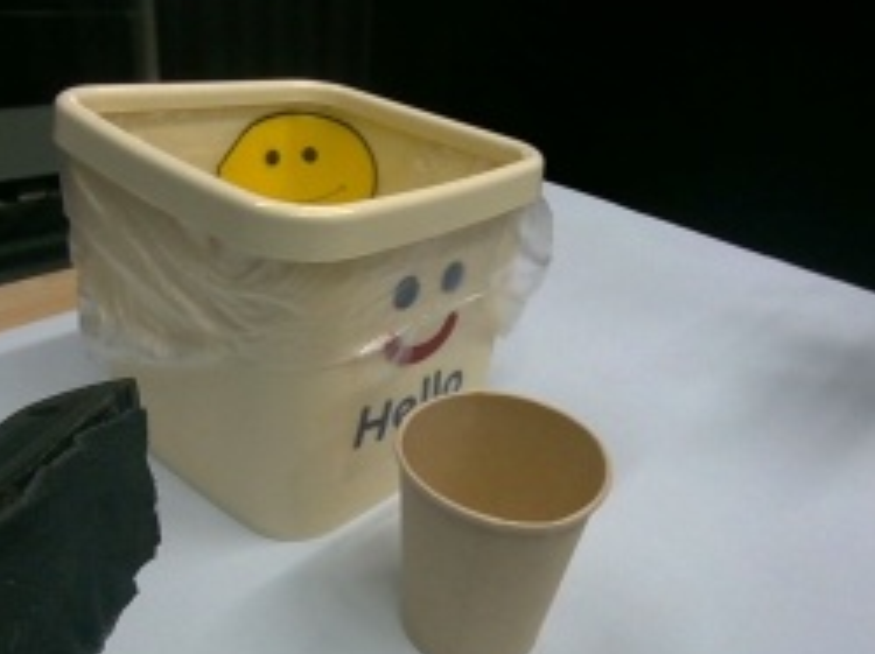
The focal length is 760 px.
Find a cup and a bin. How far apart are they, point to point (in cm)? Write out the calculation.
Cup: at (505, 477), depth ≈ 30.0 cm
Bin: at (302, 299), depth ≈ 25.5 cm
Difference in the image plane ≈ 9.7 cm
Depth difference = 30.0 - 25.5 = 4.5 cm
Straight-line distance = √(difference in the image plane² + depth difference²) = √(9.7² + 4.5²) = 10.7 cm
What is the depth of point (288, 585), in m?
0.30
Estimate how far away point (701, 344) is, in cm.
53.1
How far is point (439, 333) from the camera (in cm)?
32.1
